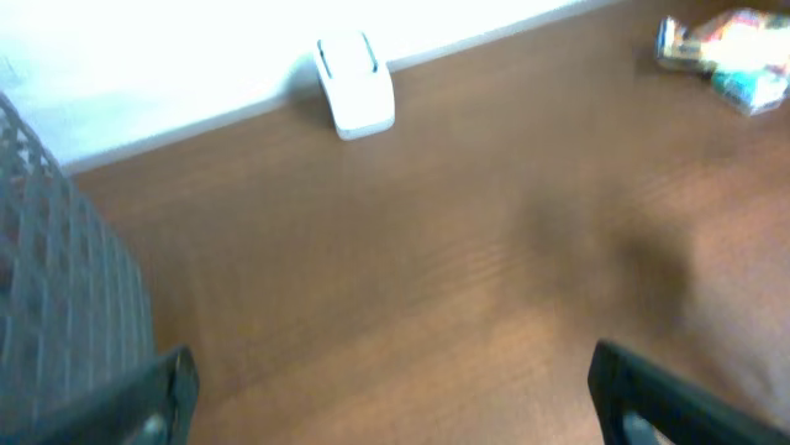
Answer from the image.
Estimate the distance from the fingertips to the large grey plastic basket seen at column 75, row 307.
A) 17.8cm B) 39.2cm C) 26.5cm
C)
